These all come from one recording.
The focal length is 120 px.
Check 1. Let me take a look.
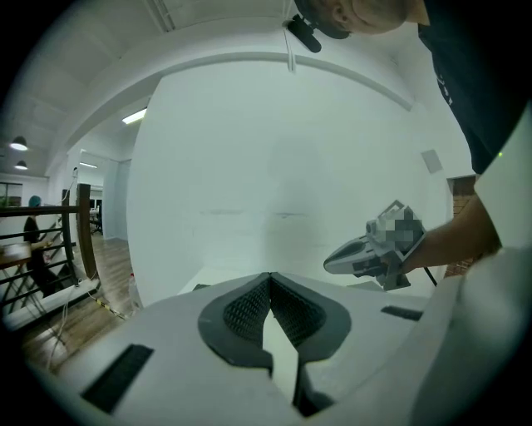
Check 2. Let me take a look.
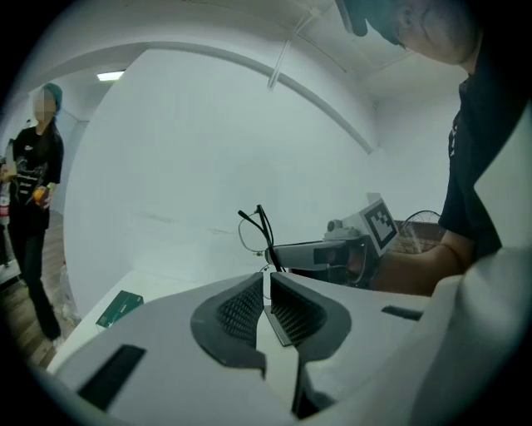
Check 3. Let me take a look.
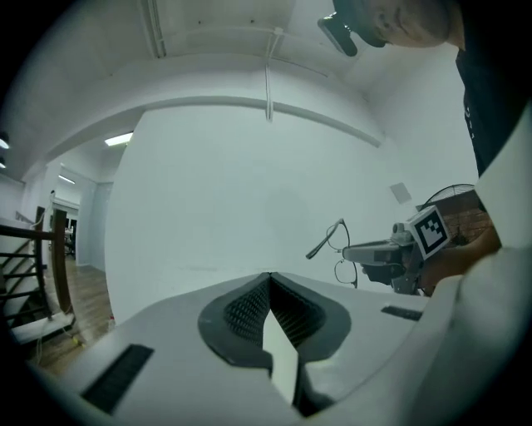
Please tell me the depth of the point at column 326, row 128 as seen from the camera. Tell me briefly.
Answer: Estimated at 90.4 centimeters.
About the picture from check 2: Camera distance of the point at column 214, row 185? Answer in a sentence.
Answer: The camera is 57.1 centimeters from the point at column 214, row 185.
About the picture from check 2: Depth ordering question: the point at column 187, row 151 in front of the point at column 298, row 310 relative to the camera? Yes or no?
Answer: No
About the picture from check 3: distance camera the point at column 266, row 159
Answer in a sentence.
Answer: The depth is 72.5 centimeters.
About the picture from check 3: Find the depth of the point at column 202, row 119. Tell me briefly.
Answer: 69.6 centimeters.
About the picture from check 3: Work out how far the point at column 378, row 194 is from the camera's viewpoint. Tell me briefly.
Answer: Roughly 89.4 centimeters.
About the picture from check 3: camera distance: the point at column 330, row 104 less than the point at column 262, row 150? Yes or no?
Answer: No
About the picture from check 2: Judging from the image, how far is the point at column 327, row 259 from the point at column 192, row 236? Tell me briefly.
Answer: approx 58.5 centimeters
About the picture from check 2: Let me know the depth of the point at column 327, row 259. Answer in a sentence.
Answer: The point at column 327, row 259 sits about 14.1 centimeters away.
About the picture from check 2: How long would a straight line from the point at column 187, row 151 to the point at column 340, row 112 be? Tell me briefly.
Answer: Around 124.0 centimeters.
